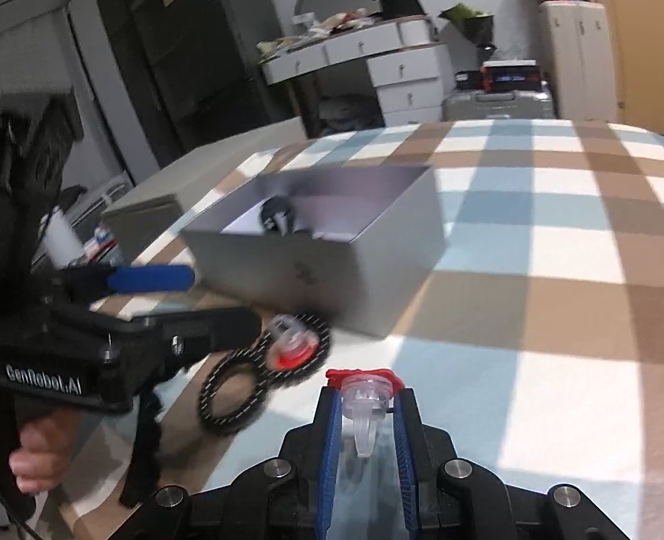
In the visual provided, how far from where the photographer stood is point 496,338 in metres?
0.170

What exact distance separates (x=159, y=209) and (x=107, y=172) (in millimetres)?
3043

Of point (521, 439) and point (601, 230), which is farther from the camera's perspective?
point (601, 230)

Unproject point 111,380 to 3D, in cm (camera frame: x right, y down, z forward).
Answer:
(-7.0, 3.2, 9.3)

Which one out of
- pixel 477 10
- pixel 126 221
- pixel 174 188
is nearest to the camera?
pixel 174 188

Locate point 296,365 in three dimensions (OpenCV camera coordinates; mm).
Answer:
(-21, 53, 196)

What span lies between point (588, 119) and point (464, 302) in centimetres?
160.1

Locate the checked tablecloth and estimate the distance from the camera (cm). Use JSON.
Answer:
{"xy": [590, 274], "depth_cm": 18.1}

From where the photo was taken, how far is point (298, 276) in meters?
0.207

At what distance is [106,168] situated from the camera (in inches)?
111.46

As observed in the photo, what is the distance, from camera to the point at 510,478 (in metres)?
0.109

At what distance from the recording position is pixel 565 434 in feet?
0.374

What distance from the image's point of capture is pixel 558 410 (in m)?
0.124

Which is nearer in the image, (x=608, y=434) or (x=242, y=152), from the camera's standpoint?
(x=608, y=434)

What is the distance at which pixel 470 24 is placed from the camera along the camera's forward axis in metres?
1.402

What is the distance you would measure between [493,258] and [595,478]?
0.159 meters

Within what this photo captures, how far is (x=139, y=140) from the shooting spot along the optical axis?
8.645 ft

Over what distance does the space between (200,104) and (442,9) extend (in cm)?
163.7
